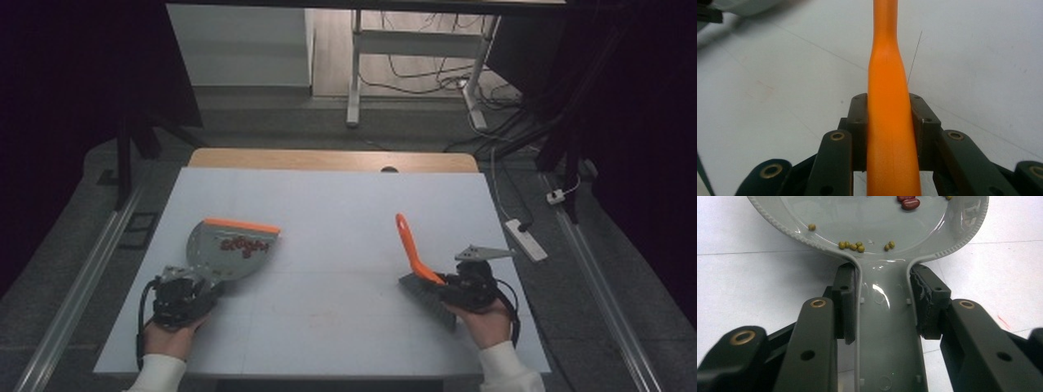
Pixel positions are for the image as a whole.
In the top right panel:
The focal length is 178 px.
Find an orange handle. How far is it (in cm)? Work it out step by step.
Location: (889, 82)
Edges: (867, 98), (909, 98)
Apparent size = 909 - 867 = 42 px
Real size ≈ 2.2 cm
Distance from the camera = focal length * real size / apparent size = 178 * 2.2 / 42 = 9.3 cm
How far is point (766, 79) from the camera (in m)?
0.251
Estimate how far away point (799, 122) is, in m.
0.198
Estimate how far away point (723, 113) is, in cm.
24.0
